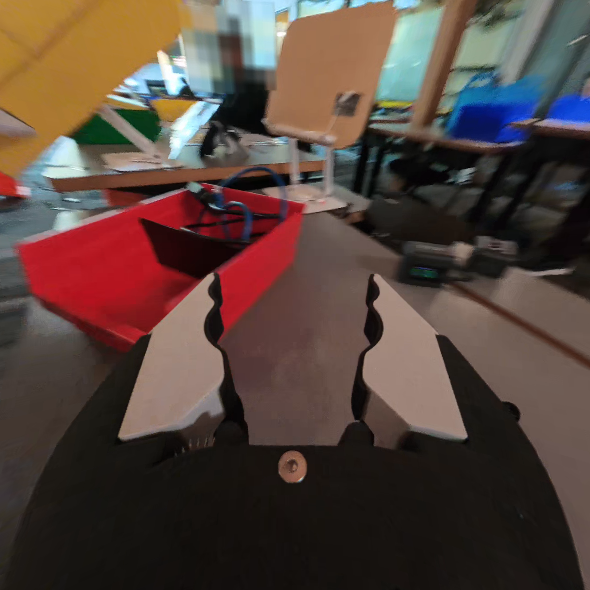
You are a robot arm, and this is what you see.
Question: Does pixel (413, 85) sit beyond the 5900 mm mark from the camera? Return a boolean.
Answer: false

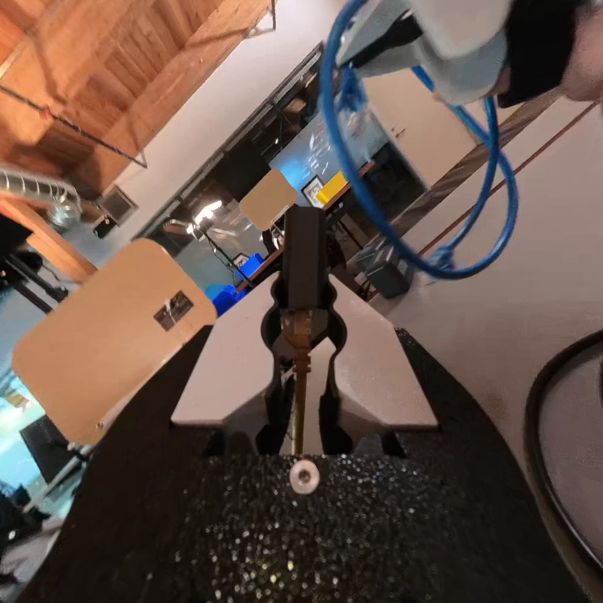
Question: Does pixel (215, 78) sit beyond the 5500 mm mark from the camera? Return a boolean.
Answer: false

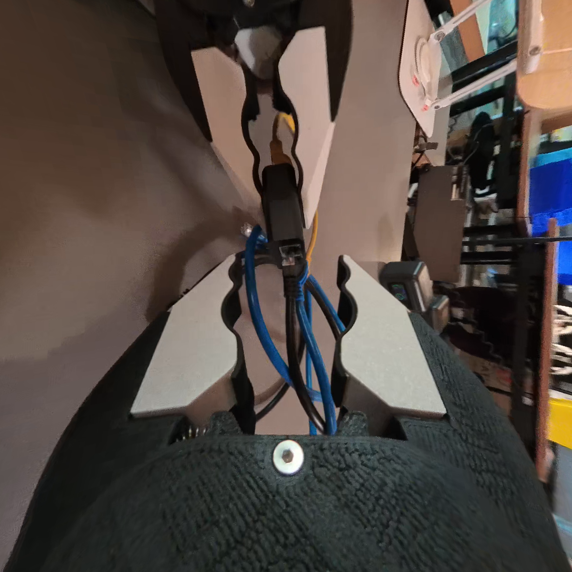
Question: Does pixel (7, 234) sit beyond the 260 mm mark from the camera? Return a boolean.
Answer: false

